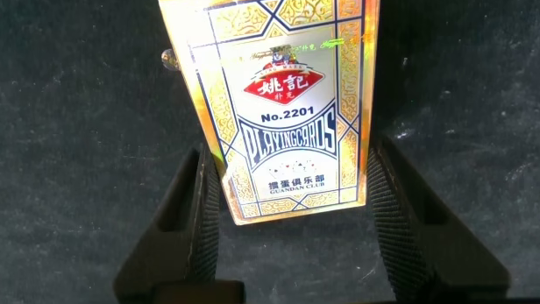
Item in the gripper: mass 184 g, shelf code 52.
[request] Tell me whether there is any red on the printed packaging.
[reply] Yes, there is
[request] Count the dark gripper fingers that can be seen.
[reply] Two
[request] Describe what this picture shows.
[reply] A gold, white and blue box of playing cards with a red logo sits between two dark gripper fingers over a dark, speckled surface.
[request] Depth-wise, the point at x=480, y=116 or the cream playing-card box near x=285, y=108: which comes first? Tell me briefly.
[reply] The cream playing-card box near x=285, y=108 is closer to the camera.
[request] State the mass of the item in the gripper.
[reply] The item's mass is 184 g.
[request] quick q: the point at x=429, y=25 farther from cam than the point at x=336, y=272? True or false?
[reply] false
